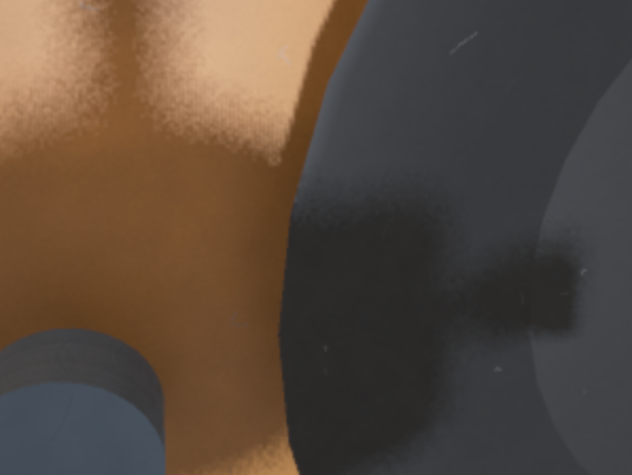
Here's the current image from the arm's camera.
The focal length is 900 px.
For this image, determine the depth of the cylinder at pixel (60, 444). Use metres. Return JSON.
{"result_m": 0.160}
distance the cylinder at pixel (60, 444) and the spot at pixel (327, 43)
Use metres. Return JSON.
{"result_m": 0.084}
What's the camera's distance to the spot at pixel (172, 164), in metres? Return JSON.
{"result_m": 0.167}
Estimate how far from the lens the spot at pixel (327, 43) is. Use metres. Return JSON.
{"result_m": 0.163}
Depth reading at the spot at pixel (304, 406), in metres? Return JSON.
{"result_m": 0.164}
Let me know the depth of the spot at pixel (565, 181). Use metres. Return JSON.
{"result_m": 0.176}
Give an estimate of the distance between the spot at pixel (302, 357) and the spot at pixel (565, 181). Use metres. Return JSON.
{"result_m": 0.063}
